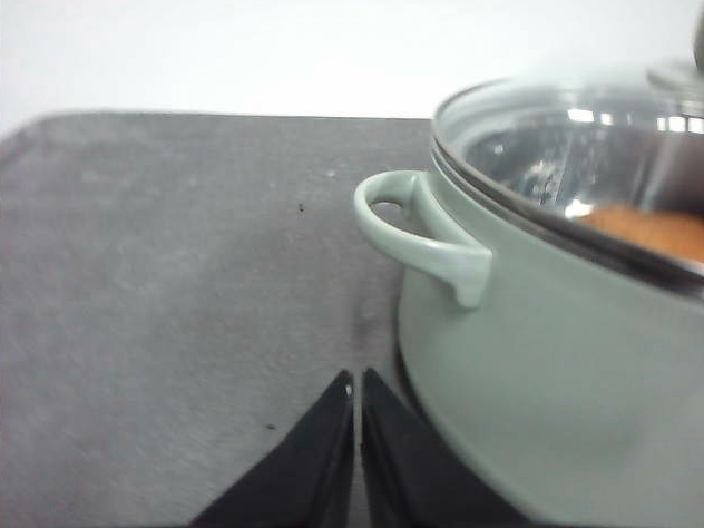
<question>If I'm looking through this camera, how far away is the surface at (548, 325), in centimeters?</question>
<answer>Looks like 16.2 centimeters.</answer>
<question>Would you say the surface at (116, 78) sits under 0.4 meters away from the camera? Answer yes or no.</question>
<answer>No</answer>
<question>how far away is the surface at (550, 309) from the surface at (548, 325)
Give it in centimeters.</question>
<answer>Around 0.6 centimeters, point to point.</answer>
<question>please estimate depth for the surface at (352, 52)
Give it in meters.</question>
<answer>Estimated at 0.676 meters.</answer>
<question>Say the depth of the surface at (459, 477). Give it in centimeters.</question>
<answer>Approximately 8.0 centimeters.</answer>
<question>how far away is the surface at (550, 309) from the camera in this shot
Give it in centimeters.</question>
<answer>That's 16.0 centimeters.</answer>
